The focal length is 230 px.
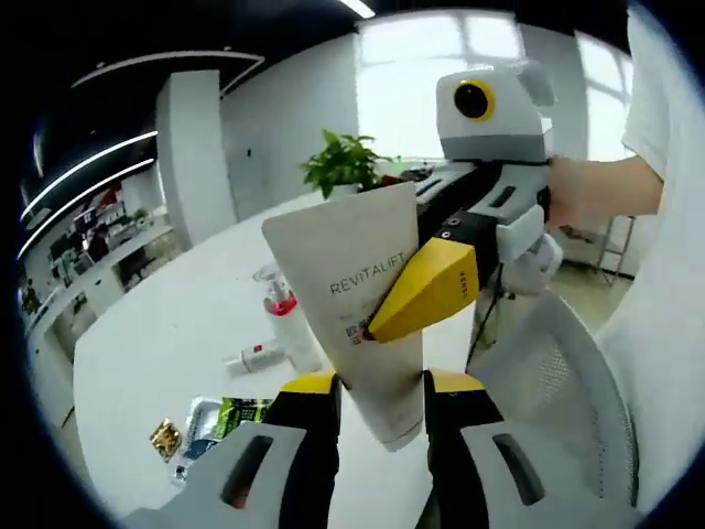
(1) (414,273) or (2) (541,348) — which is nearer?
(1) (414,273)

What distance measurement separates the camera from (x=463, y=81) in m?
0.097

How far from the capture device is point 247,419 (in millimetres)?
232

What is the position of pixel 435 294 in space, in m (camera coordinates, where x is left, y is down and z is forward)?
(-0.021, 0.008, 0.079)

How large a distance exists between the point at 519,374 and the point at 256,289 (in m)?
0.556

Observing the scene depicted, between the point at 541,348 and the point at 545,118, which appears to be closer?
the point at 545,118

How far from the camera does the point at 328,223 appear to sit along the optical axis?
0.069 m

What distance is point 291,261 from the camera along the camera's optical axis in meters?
0.070

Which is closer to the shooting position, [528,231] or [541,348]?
[528,231]

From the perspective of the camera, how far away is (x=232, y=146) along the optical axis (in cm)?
252.0

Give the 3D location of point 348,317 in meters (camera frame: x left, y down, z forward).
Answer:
(0.009, 0.016, 0.080)

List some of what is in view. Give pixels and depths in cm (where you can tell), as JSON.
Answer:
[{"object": "white tube marked REVITALIFT", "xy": [358, 292], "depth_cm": 7.9}, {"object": "small white tube", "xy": [253, 356], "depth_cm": 30.5}, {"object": "red collar", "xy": [284, 311], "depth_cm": 25.1}, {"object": "white table", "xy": [165, 332]}, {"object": "potted plant", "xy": [344, 163], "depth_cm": 91.2}, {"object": "mesh chair", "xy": [556, 375]}]

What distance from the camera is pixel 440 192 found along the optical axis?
12.8cm

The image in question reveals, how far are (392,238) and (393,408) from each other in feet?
0.300

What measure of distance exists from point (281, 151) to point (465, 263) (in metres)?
2.972

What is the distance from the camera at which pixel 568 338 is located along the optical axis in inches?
6.14

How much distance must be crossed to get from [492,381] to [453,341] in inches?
4.34

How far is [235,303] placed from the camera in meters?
0.470
